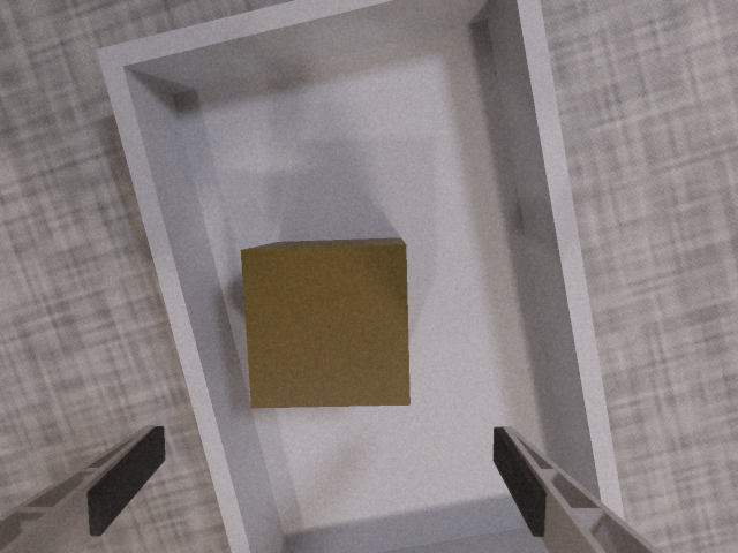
How much space is there between your fingertips and the tray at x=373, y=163? Answer: Roughly 12.1 centimetres.
How much space is there between your fingertips and the cube? Answer: Roughly 4.1 centimetres.
How much space is there between your fingertips and the surface at x=404, y=387? Answer: Roughly 3.8 centimetres.
How much space is there between your fingertips and the surface at x=93, y=42? Answer: Roughly 19.9 centimetres.
How much space is there between your fingertips and the surface at x=126, y=205? Answer: Roughly 15.1 centimetres.
